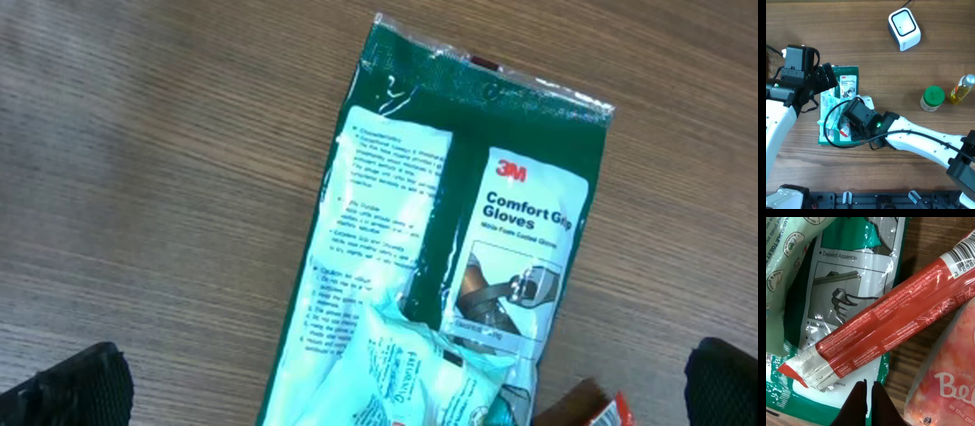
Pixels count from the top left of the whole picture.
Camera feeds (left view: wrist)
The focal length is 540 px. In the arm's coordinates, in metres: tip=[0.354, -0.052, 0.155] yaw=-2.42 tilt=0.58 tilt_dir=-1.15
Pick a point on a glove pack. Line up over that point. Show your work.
Glove pack: at (456, 215)
Where the gripper would land: (344, 289)
Gap right in the picture ≈ 0.052 m
Gap up in the picture ≈ 0.034 m
Picture right, in the arm's axes = (cos(yaw), sin(yaw)) = (cos(-2.42), sin(-2.42)) = (-0.751, -0.661)
Picture up, in the arm's axes = (-sin(yaw), cos(yaw)) = (0.661, -0.751)
Move = gap right * picture right + gap up * picture up = 0.052 * (-0.751, -0.661) + 0.034 * (0.661, -0.751) = (-0.017, -0.060) m
Goal = tip + move = (0.354, -0.052) + (-0.017, -0.060) = (0.337, -0.112) m
Length of the move = sqrt((-0.017)^2 + (-0.060)^2) = 0.062 m
Lined up before moving (within 0.02 m)? 0.062 >= 0.02, so no
